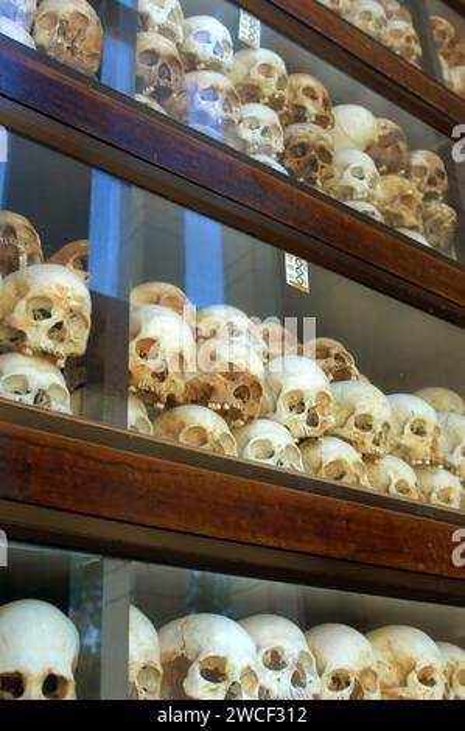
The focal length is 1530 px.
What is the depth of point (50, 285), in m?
2.402
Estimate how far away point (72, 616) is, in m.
2.194
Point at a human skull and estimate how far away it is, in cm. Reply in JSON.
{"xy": [207, 660], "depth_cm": 232.3}
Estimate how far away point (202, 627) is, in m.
2.338
